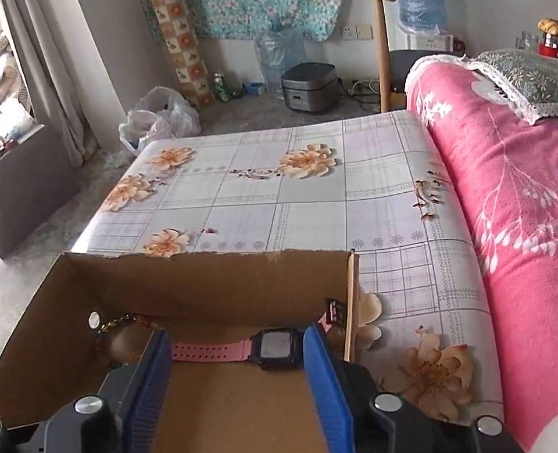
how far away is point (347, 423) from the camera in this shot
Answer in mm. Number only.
72
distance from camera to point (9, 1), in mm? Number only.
1121
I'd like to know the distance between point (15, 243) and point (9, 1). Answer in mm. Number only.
1252
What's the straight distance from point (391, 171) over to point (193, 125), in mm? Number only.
1410
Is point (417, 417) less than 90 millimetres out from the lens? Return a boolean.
True
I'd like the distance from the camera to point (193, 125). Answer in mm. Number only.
1719
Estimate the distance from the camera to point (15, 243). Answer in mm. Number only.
1364
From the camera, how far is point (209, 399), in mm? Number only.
307
